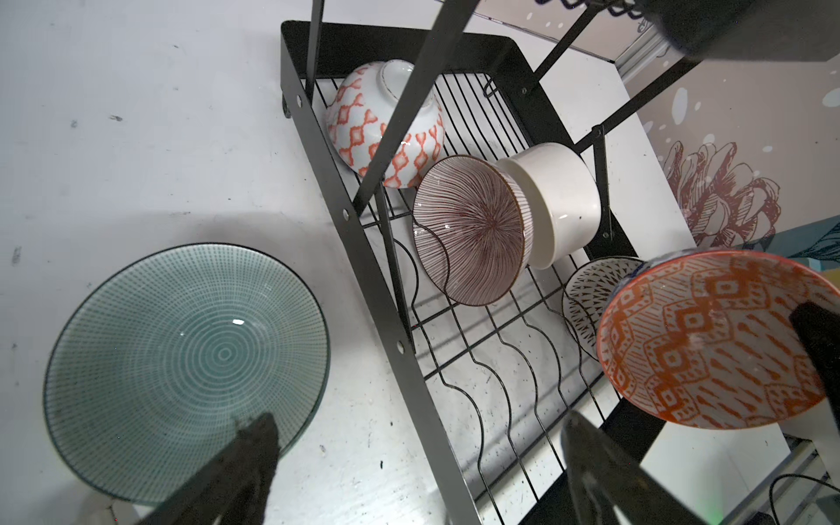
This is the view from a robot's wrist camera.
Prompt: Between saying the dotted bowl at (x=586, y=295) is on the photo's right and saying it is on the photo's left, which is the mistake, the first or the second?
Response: the second

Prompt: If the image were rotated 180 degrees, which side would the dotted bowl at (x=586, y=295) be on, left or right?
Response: left

